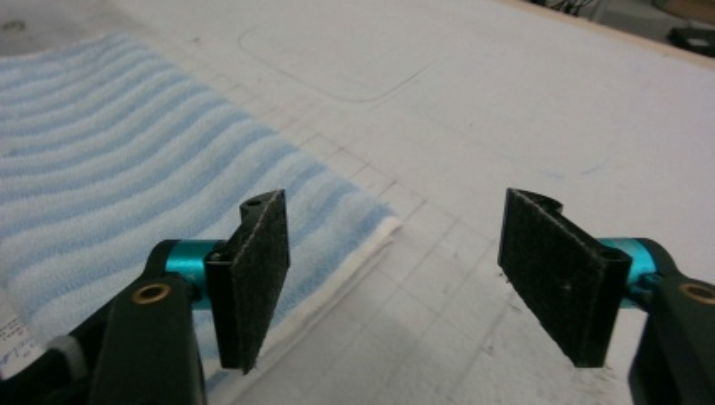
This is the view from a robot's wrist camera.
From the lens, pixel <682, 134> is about 0.230m away.
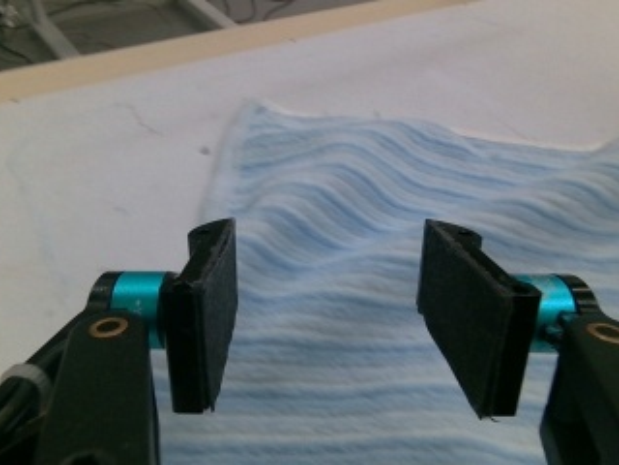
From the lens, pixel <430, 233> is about 0.106m away.
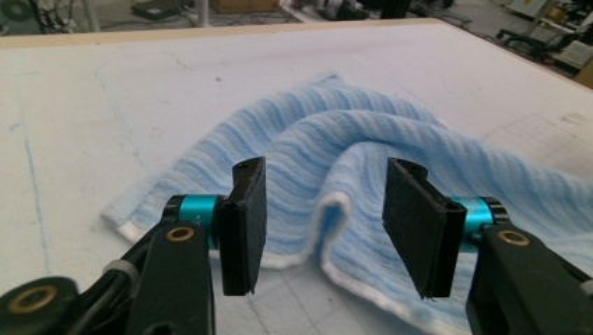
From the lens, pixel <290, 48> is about 0.366m away.
